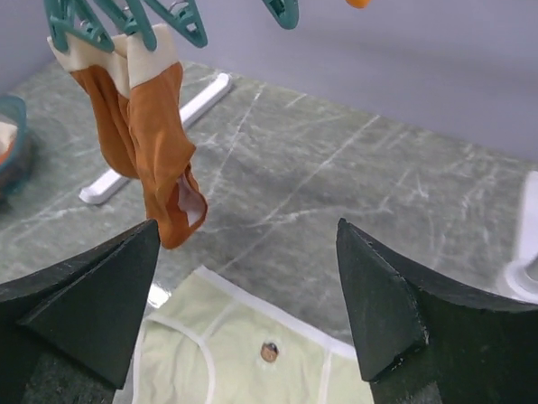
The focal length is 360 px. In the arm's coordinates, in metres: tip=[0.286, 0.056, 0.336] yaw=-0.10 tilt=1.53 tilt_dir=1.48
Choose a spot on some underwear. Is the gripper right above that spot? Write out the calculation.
Underwear: at (132, 83)
Where the gripper would land: (286, 374)
Error right in the picture ≈ -0.106 m
Error up in the picture ≈ 0.167 m
Picture right, in the arm's axes = (cos(yaw), sin(yaw)) = (cos(-0.10), sin(-0.10)) = (0.995, -0.100)
Picture up, in the arm's axes = (-sin(yaw), cos(yaw)) = (0.100, 0.995)
Move = error right × picture right + error up × picture up = -0.106 × (0.995, -0.100) + 0.167 × (0.100, 0.995) = (-0.089, 0.177) m
Goal = tip + move = (0.286, 0.056) + (-0.089, 0.177) = (0.197, 0.233) m
Length of the move = √((-0.089)² + 0.177²) = 0.198 m
Lined up (within 0.02 m)? 0.198 ≥ 0.02, so no
